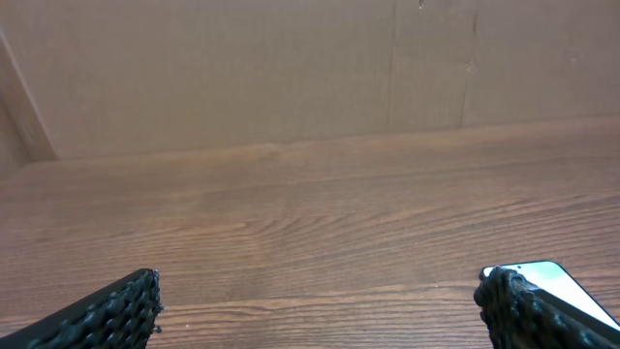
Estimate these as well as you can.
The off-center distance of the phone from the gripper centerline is 22 cm right.
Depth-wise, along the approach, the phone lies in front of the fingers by 15 cm.
